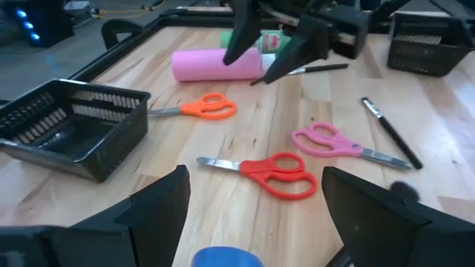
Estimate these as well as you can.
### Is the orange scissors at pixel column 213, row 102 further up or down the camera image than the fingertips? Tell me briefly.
The orange scissors at pixel column 213, row 102 is further up in the camera image.

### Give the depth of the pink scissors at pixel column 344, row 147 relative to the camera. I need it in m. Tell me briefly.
I'd estimate 0.269m.

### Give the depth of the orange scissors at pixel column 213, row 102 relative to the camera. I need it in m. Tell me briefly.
I'd estimate 0.345m.

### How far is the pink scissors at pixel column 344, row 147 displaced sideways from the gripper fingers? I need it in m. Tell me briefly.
Looks like 0.107m to the right.

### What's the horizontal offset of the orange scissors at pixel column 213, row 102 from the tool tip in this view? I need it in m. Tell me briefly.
0.048m to the left or so.

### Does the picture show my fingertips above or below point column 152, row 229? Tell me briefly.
The fingertips appear above point column 152, row 229 in the picture.

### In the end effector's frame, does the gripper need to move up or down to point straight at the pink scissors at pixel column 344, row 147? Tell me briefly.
Shift down.

